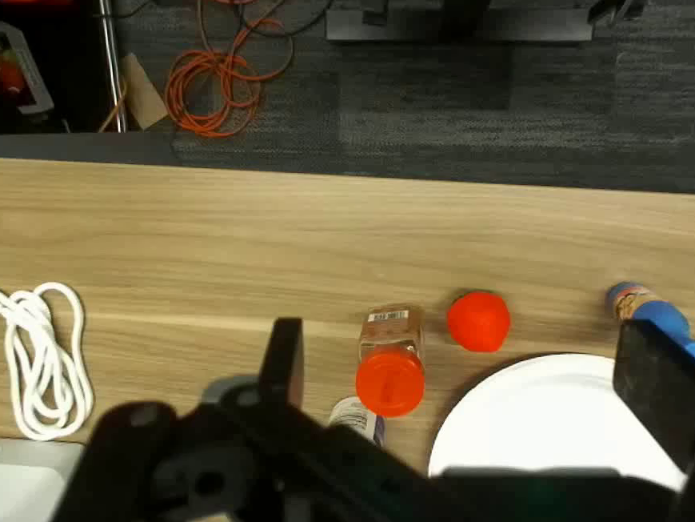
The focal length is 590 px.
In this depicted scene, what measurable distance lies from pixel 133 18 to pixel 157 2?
77mm

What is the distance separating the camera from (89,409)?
52.0 centimetres

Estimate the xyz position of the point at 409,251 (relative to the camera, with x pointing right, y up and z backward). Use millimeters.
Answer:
(48, 7, -454)

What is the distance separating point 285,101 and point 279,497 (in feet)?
5.023

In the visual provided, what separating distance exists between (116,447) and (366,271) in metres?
0.368

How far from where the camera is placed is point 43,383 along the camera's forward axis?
20.29 inches

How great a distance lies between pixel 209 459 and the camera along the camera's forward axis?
0.111 metres

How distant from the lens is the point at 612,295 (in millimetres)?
440

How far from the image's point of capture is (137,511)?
3.35 inches

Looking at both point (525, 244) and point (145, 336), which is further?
point (145, 336)

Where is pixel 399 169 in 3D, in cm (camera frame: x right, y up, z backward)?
(13.9, 24.4, -156.0)

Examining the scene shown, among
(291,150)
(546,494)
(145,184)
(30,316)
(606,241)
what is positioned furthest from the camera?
(291,150)

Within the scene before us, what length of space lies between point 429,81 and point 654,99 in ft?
1.787

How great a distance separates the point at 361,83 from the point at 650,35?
700mm

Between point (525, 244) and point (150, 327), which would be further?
point (150, 327)

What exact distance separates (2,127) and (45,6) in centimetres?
40.3

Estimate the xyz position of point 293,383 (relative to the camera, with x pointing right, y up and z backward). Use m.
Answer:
(-0.012, -0.027, -0.130)

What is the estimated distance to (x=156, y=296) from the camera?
0.490 m

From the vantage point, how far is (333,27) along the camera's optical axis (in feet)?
4.685

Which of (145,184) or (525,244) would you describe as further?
(145,184)

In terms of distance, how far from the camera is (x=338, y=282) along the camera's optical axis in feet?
1.532

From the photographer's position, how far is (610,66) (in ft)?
4.639

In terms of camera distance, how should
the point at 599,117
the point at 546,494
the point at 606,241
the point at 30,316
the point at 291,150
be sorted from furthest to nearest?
the point at 291,150, the point at 599,117, the point at 30,316, the point at 606,241, the point at 546,494
